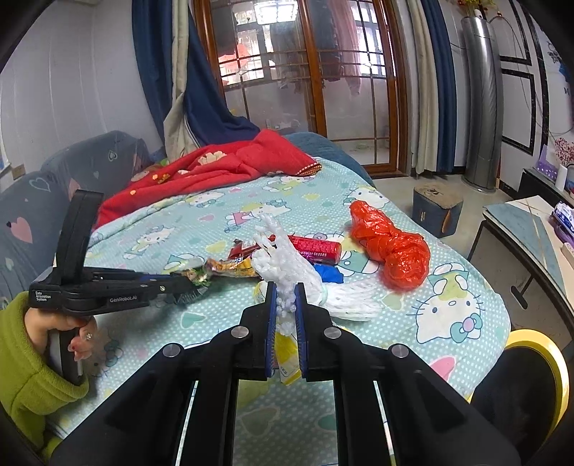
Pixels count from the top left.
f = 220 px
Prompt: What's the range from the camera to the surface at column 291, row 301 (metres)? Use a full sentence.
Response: From the viewpoint of this photo, the surface at column 291, row 301 is 0.14 m away.

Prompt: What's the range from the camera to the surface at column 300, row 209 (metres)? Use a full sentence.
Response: From the viewpoint of this photo, the surface at column 300, row 209 is 0.41 m away.

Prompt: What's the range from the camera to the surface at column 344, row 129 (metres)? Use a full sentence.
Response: From the viewpoint of this photo, the surface at column 344, row 129 is 1.76 m away.

